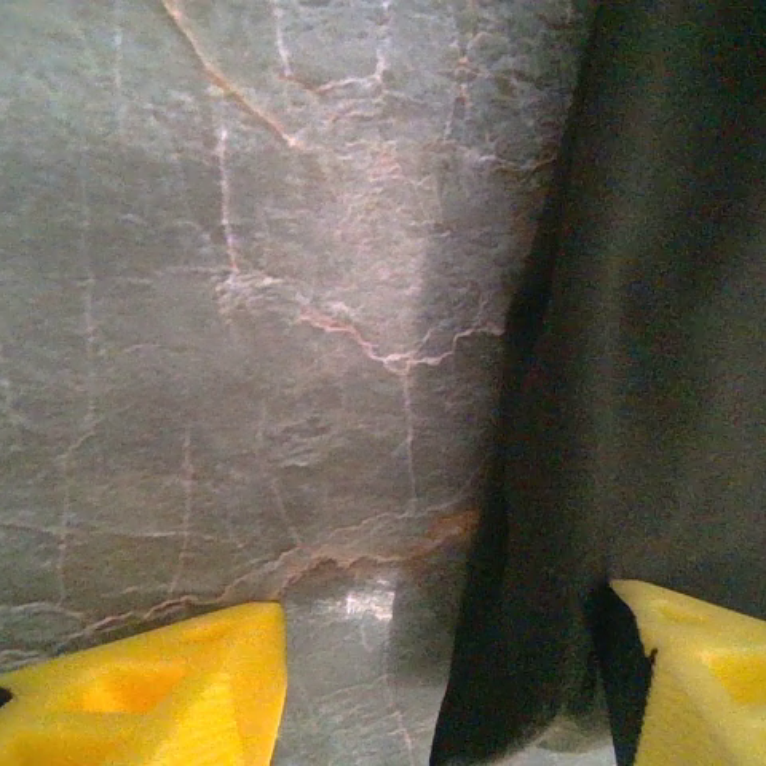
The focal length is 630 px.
- Is the black shirt at (x=728, y=319) within a radius of 3.5 cm around the gripper fingertips?
(a) No
(b) Yes
- a
